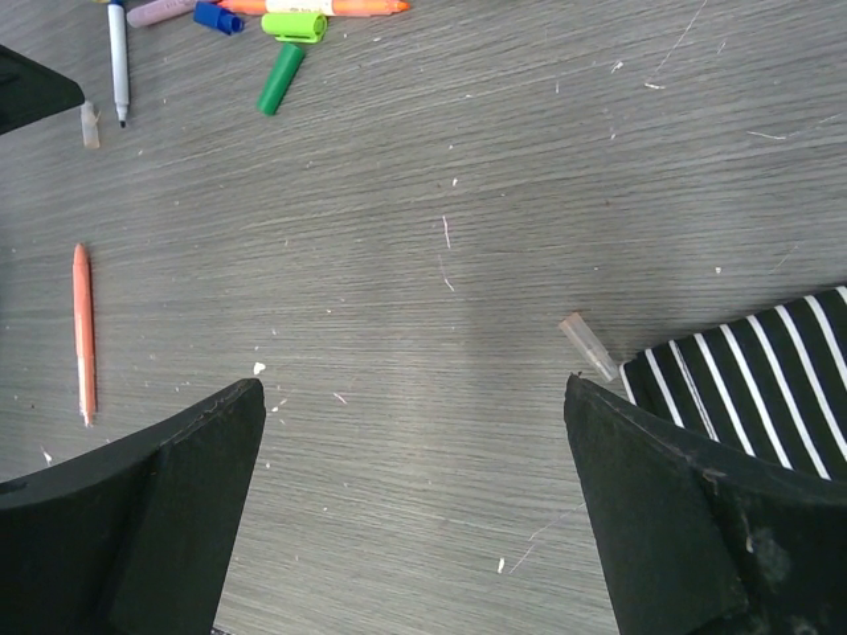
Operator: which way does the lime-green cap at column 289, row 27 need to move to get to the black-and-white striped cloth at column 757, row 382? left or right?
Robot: right
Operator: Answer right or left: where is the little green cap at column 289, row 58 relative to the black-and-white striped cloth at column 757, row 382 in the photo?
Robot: left
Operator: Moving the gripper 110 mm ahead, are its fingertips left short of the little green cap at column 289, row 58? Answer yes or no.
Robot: yes
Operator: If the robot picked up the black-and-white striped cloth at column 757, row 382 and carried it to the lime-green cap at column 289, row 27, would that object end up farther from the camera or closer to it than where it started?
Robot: farther
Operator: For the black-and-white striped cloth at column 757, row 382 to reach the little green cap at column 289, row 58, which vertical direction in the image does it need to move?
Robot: up
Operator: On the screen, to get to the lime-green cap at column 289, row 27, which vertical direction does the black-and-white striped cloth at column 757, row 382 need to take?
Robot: up
